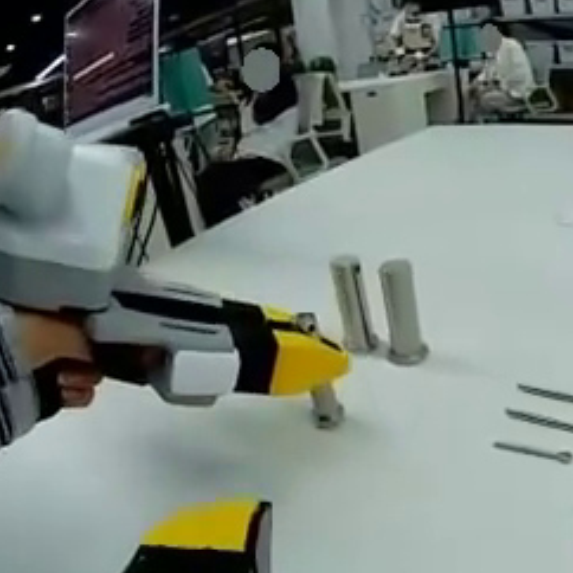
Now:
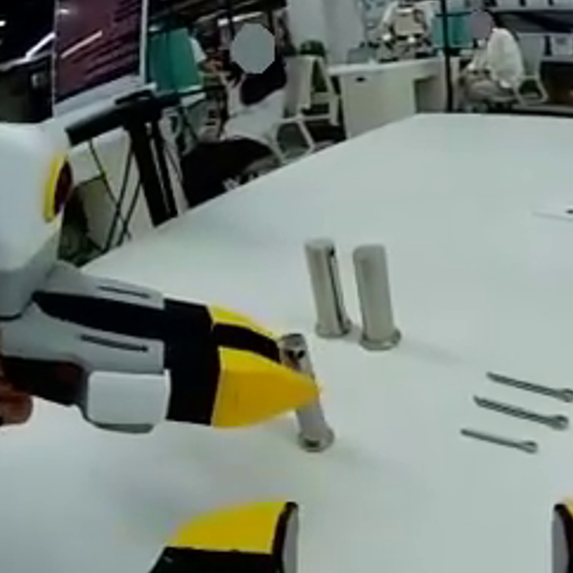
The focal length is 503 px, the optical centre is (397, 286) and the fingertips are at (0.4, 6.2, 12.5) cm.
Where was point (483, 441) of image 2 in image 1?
[517, 453]
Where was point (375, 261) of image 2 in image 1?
[400, 276]
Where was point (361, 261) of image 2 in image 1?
[386, 276]
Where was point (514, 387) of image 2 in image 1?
[546, 397]
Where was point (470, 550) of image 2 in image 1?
[503, 559]
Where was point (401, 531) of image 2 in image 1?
[433, 541]
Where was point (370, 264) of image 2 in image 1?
[395, 278]
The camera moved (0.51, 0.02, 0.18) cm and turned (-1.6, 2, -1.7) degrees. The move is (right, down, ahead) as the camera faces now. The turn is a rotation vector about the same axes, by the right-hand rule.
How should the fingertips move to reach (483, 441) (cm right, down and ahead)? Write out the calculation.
Same point in image 1: (517, 453)
Lens distortion: large, but it has little effect on this depth
With the camera's turn undone = (517, 453) rotated by (1.6, -2, 1.7) degrees = (493, 440)
Disparity in x = 493 - 483 = 10 px
Pixels from centre = 493 - 397 = 96 px
Depth = (focal length · move right - pixels from centre · move ahead) / disparity = (503 · 0.51 - 96 · 0.18) / 10 = (256.53 - 17.28) / 10 = 239.25 / 10 = 23.9 cm
Right of the camera ≈ 4.3 cm
Down from the camera ≈ 7.7 cm
Offset = (right, down, depth) - fingertips = (4.3, 7.7, 23.9) - (0.4, 6.2, 12.5) = (3.9, 1.5, 11.4) cm
Would the fingertips close on that exact spot? no
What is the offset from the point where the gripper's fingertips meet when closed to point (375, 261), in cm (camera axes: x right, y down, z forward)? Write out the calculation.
Same point in image 1: (400, 276)
Lens distortion: small
With the camera's turn undone = (400, 276) rotated by (1.6, -2, 1.7) degrees = (383, 262)
Disparity in x = 383 - 375 = 8 px, too small to triangulate
Estimated depth ≈ 29.4 cm
Right of the camera = (x - centre x) · depth / focal length = (375 - 397) · 29.4 / 503 = -1.3 cm
Down from the camera = (y - centre y) · depth / focal length = (261 - 286) · 29.4 / 503 = -1.5 cm
Offset = (right, down, depth) - fingertips = (-1.3, -1.5, 29.4) - (0.4, 6.2, 12.5) = (-1.7, -7.7, 16.9) cm
Would the fingertips close on that exact spot? no
